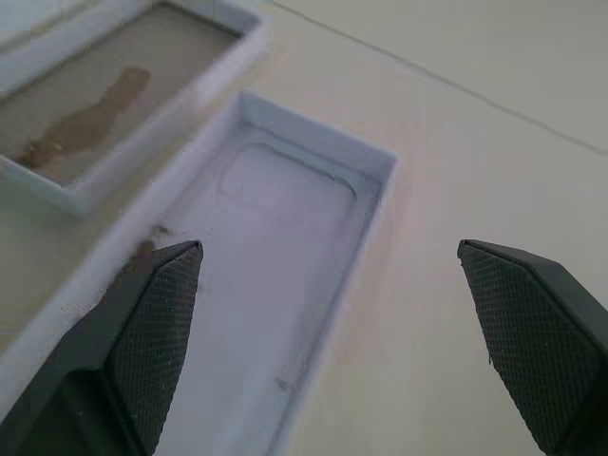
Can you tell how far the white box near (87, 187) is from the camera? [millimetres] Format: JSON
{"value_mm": 181}
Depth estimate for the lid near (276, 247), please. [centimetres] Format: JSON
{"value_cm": 19.3}
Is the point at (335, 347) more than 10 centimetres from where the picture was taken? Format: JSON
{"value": true}
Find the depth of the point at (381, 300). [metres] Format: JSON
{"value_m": 0.183}
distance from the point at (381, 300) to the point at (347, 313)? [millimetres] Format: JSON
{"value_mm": 19}
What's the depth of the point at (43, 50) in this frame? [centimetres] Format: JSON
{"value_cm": 23.7}
